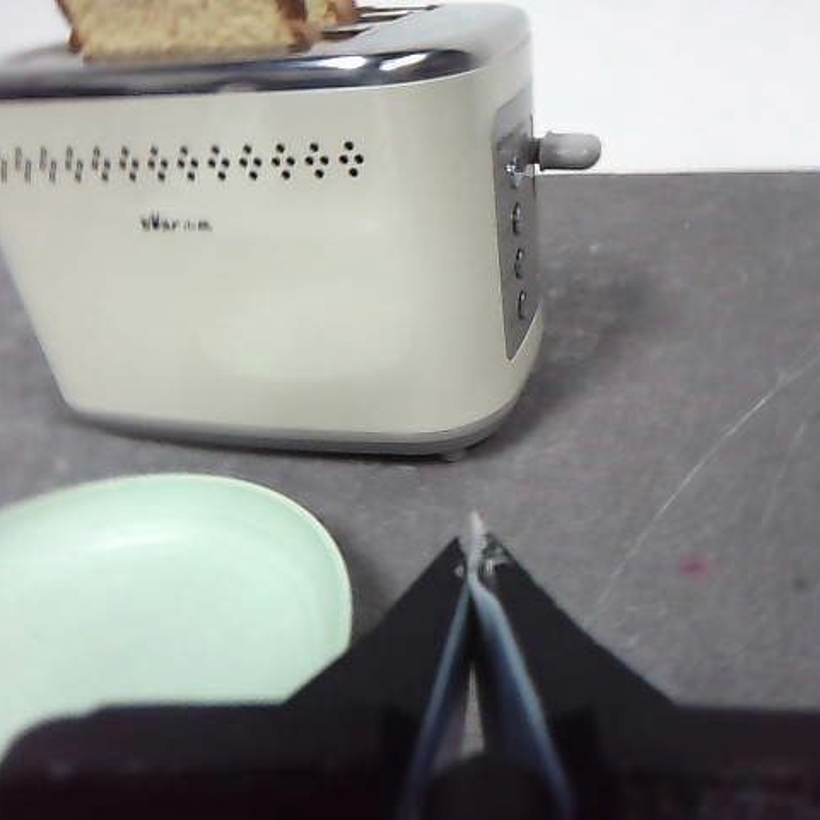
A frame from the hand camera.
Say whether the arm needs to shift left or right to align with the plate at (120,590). Left!
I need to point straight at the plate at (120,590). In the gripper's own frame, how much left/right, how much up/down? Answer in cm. 14.0 centimetres to the left, then 10.6 centimetres down.
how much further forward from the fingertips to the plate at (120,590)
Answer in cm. Approximately 14.5 centimetres.
